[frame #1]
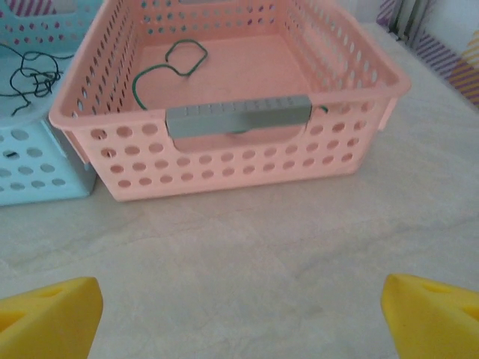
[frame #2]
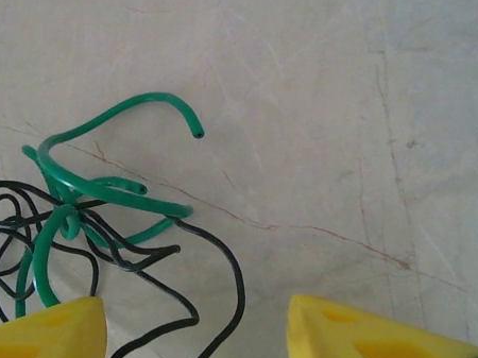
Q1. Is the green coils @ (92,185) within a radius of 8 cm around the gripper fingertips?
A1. Yes.

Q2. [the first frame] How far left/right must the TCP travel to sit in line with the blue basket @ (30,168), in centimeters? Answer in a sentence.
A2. Taken left-right from the claw, the blue basket @ (30,168) is located 14.2 cm to the left.

